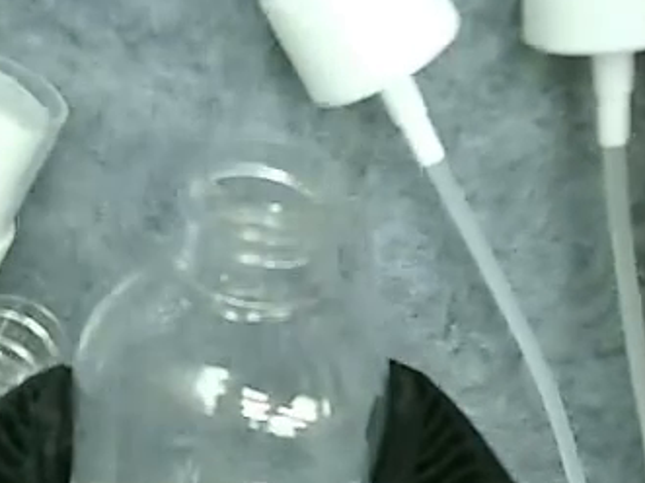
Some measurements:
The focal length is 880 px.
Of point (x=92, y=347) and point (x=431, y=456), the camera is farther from point (x=92, y=347).
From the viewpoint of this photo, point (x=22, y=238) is 5.8 in away.
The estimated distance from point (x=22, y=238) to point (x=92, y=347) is 0.9 in.
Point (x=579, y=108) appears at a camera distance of 5.4 in.
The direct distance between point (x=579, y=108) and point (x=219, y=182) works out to 2.2 in.
